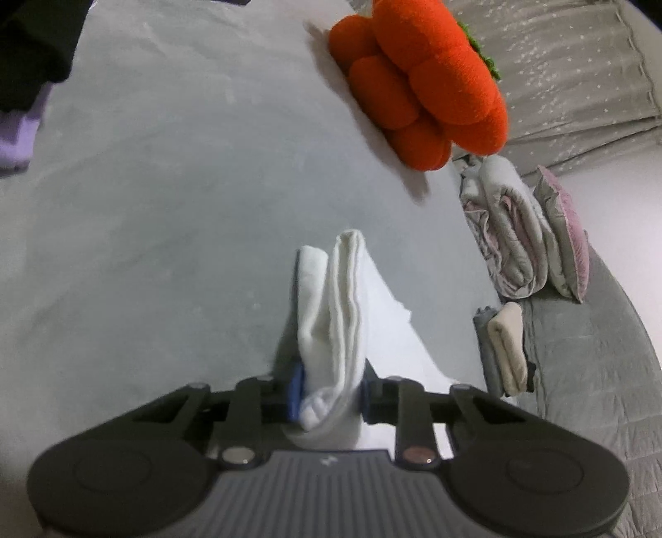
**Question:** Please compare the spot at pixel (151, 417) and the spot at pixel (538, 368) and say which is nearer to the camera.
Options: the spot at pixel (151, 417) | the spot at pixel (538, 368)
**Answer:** the spot at pixel (151, 417)

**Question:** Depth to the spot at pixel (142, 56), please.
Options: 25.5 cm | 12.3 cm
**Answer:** 12.3 cm

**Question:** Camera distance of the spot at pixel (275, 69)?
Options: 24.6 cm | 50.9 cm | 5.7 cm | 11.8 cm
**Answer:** 24.6 cm

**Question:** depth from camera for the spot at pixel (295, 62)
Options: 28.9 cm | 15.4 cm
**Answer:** 28.9 cm

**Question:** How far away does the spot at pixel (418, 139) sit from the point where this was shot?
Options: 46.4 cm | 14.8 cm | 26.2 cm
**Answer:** 46.4 cm

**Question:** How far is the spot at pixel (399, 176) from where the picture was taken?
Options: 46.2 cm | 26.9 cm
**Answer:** 46.2 cm

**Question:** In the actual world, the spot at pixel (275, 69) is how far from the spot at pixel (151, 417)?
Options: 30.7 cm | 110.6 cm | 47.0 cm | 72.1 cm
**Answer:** 30.7 cm

